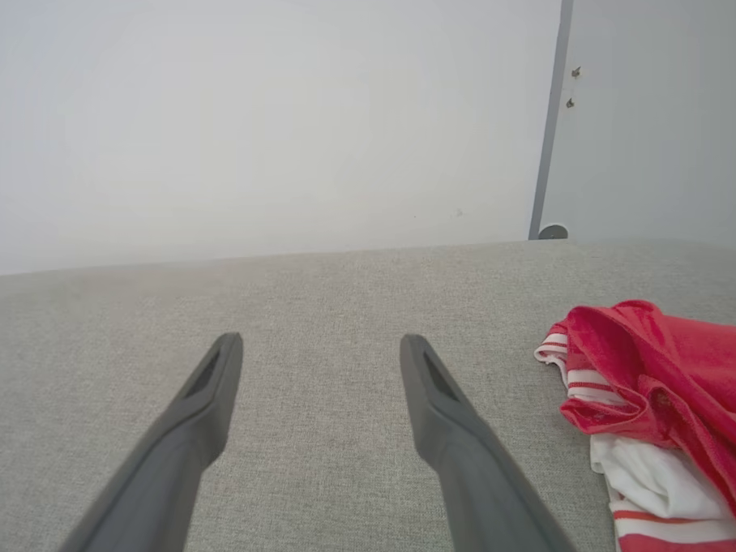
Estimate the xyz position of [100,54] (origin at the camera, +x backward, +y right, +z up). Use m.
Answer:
(-0.514, -0.378, 0.316)

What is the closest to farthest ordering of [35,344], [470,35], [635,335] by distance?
[635,335], [35,344], [470,35]

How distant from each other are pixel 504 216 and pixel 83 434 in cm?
58.1

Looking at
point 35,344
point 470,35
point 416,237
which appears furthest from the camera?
point 416,237

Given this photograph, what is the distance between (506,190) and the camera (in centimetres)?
60.6

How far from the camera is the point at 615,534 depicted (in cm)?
19.1

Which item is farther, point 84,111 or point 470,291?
point 84,111

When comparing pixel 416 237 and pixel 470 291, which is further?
pixel 416 237

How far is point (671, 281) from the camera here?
36.1 cm

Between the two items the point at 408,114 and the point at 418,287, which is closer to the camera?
the point at 418,287

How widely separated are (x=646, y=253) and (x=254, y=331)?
37.3cm

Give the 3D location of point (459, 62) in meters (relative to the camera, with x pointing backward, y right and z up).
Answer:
(-0.518, 0.114, 0.271)

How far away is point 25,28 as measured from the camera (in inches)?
19.48

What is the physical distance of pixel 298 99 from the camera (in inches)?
21.44

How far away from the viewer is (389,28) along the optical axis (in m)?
0.499

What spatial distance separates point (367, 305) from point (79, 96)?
0.559 metres

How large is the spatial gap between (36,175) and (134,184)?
18.3 cm

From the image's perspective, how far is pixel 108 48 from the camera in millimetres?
510

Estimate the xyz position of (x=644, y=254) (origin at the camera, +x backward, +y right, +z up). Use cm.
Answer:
(-40.6, 25.9, 2.0)

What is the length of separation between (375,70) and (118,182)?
44.3 cm

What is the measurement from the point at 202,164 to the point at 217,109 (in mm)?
88

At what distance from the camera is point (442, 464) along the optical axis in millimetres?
80

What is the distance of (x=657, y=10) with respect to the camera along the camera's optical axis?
490mm
